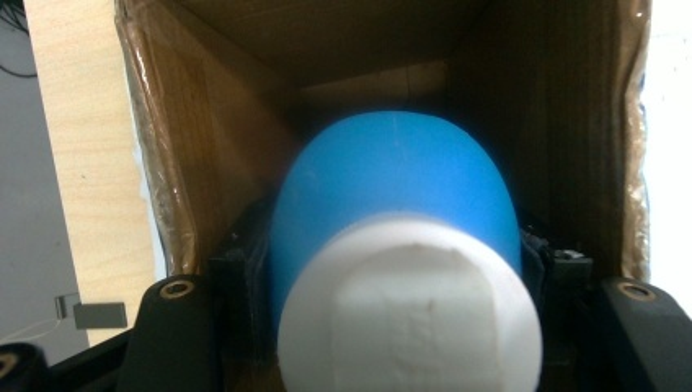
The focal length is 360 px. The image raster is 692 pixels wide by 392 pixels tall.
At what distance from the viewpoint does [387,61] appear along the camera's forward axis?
19.8 cm

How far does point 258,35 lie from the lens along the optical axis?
0.121 m

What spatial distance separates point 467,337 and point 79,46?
1.109 feet

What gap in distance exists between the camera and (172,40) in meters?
0.085

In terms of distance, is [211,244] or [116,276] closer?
[211,244]

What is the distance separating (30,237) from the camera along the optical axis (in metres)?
1.013

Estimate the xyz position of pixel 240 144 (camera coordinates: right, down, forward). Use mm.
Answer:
(-36, -18, 120)

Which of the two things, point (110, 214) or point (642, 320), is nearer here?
point (642, 320)

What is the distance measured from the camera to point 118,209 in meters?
0.278

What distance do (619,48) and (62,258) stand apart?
50.96 inches

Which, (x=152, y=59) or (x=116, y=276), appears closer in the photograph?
(x=152, y=59)

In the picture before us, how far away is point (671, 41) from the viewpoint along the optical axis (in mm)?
211

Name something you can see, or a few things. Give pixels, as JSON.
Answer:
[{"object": "blue bottle", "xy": [395, 196]}]

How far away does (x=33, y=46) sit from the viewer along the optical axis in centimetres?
27.5

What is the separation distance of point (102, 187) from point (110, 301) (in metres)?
0.094

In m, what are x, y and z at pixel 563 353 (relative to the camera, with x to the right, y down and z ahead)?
(0.046, 0.033, 0.074)

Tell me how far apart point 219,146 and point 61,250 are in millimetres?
1203

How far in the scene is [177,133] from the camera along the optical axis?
0.275 feet
